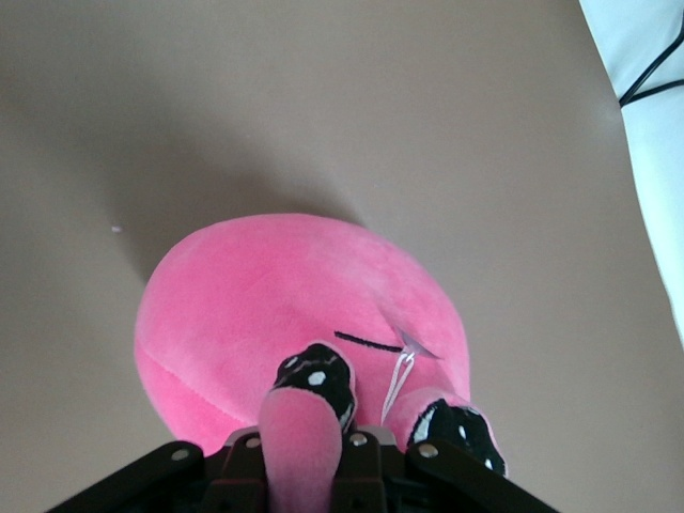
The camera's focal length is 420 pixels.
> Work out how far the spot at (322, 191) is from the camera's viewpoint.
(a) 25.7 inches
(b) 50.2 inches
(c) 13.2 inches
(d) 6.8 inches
(c)
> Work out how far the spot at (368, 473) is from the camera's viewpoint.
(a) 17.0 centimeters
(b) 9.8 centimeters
(b)
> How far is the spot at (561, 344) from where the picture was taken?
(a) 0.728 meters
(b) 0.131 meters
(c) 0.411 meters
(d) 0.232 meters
(c)
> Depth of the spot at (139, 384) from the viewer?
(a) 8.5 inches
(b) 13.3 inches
(b)
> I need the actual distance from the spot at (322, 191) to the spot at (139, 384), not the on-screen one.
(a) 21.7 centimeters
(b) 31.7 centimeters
(a)
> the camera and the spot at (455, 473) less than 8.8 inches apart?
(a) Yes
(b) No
(a)
